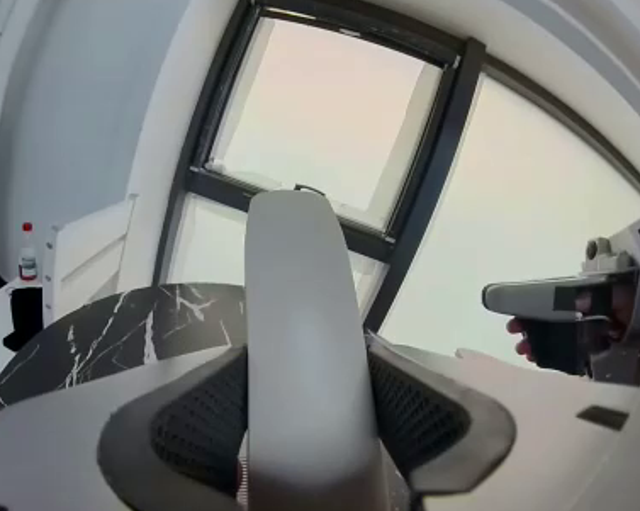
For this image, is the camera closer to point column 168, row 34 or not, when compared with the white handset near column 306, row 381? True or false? false
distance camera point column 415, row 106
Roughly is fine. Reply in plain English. The distance between the lens and point column 415, row 106 is 879 millimetres.
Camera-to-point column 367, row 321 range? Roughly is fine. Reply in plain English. The camera's distance to point column 367, row 321 comes out to 1020 millimetres.
